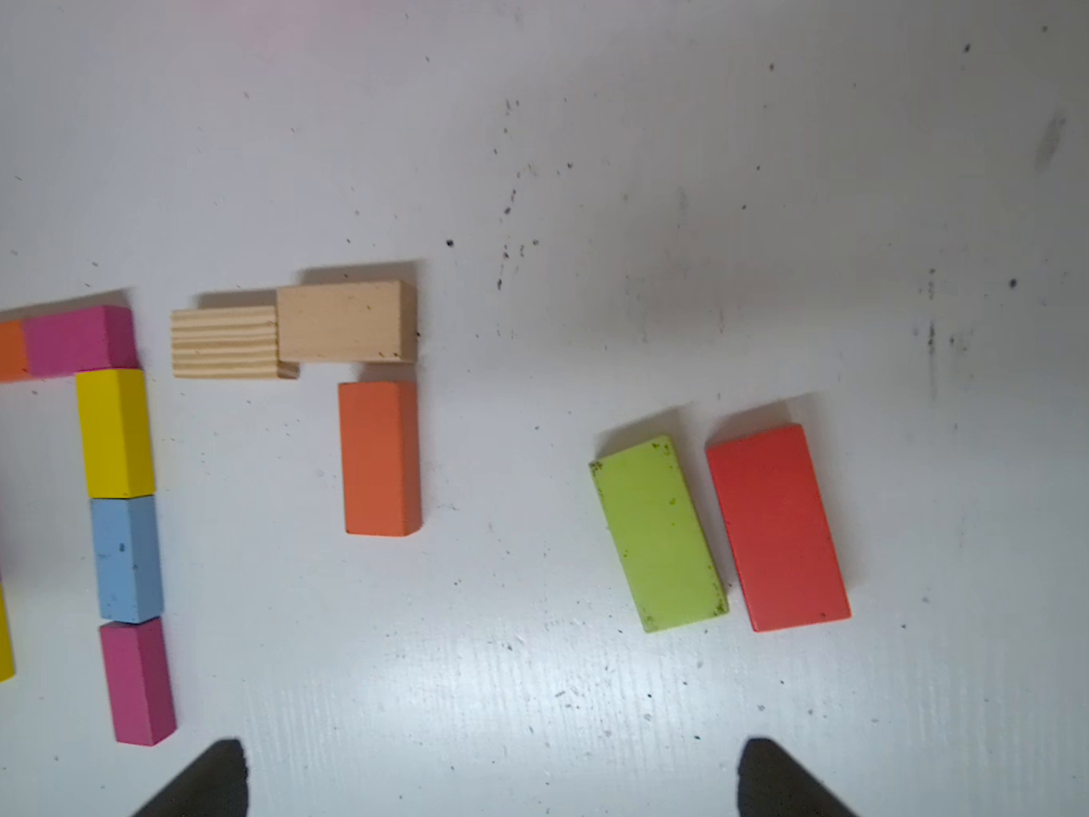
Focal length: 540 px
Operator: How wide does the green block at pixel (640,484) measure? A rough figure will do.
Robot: About 1 inch
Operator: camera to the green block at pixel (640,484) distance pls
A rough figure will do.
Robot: About 8 inches
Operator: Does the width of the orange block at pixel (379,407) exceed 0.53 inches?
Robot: Yes
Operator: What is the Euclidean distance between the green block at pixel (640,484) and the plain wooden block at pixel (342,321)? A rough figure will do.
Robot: About 5 inches
